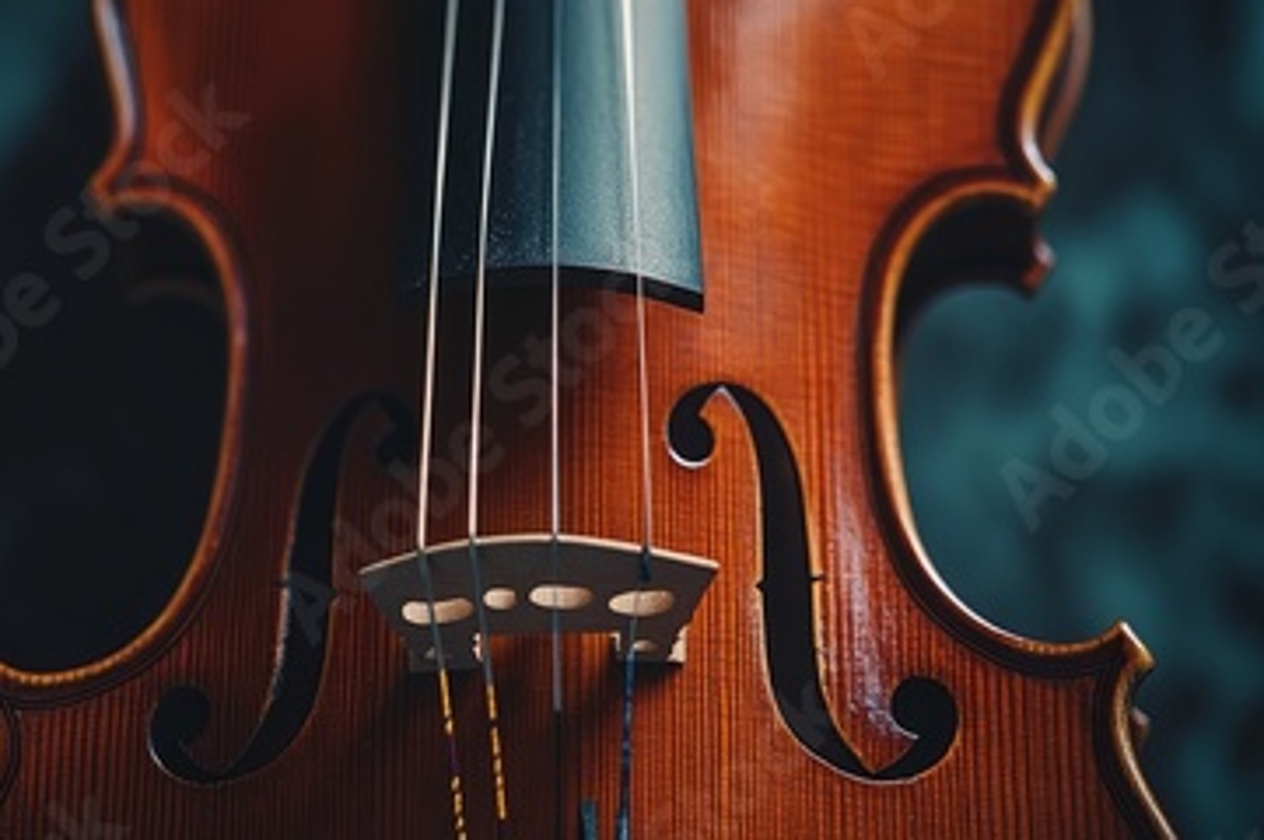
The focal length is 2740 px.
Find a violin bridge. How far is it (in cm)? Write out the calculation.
Pixel: (537, 596)
Edge pixels: (369, 596), (705, 589)
Apparent span = √((705 − 369)² + (596 − 589)²) = 336 px
Real span ≈ 4.7 cm
Depth = focal length × real span / apparent span = 2740 × 4.7 / 336 = 38.3 cm
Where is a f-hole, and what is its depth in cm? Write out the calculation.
Pixel: (295, 621)
Edge pixels: (204, 782), (383, 400)
Apparent span = √((383 − 204)² + (782 − 400)²) = 422 px
Real span ≈ 6.3 cm
Depth = focal length × real span / apparent span = 2740 × 6.3 / 422 = 40.9 cm
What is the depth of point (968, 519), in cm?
53.7
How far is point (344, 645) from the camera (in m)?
0.40
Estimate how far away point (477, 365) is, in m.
0.41
